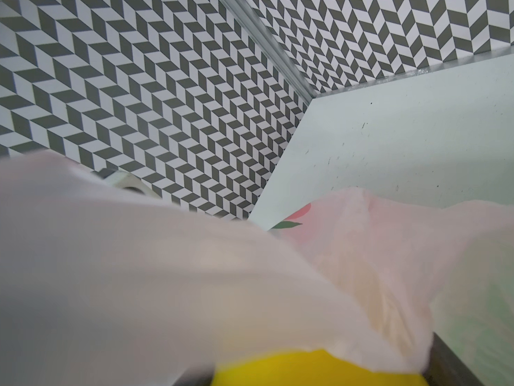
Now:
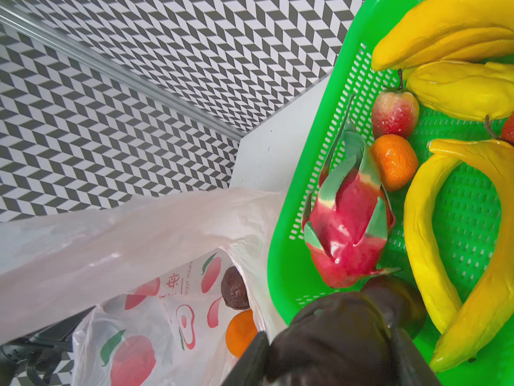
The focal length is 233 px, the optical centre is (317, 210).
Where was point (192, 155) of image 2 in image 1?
[252, 101]
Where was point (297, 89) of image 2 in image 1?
[437, 56]
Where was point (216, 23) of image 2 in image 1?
out of view
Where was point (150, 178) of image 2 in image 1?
[198, 114]
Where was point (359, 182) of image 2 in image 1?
out of view
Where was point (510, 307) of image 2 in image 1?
out of view
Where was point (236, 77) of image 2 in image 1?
[358, 10]
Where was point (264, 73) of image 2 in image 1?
[406, 15]
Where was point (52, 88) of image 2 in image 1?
out of view
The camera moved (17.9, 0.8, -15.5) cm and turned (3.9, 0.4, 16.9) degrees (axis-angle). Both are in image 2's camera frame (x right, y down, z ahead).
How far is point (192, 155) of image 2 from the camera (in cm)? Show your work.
In image 1: (252, 101)
Lens distortion: small, but non-square pixels can throw off triangulation
Estimated depth ~ 75.9 cm
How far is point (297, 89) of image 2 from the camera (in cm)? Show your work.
In image 1: (437, 56)
Lens distortion: small, but non-square pixels can throw off triangulation
Estimated depth ~ 58.3 cm
